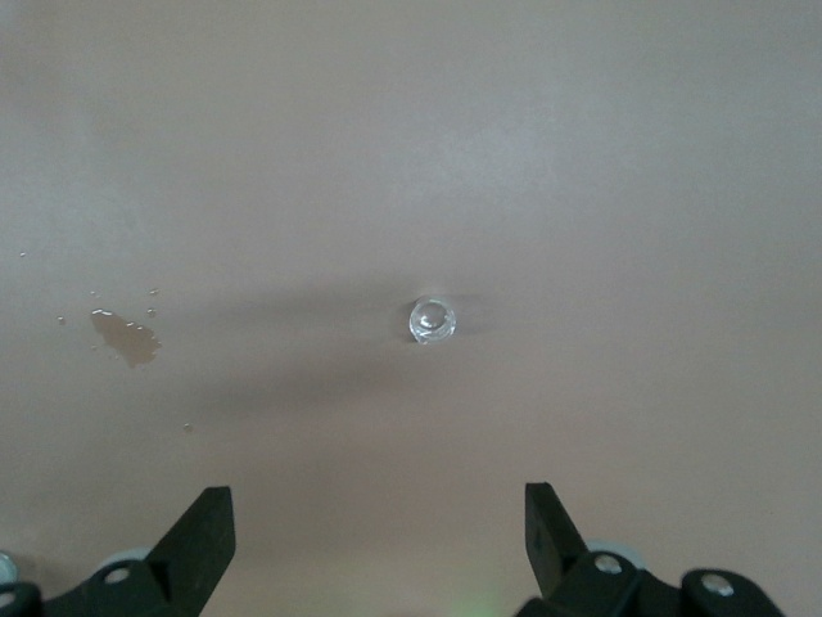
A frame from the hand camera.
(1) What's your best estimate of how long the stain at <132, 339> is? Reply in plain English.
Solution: close to 0.089m
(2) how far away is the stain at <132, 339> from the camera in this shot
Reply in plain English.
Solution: 0.617m.
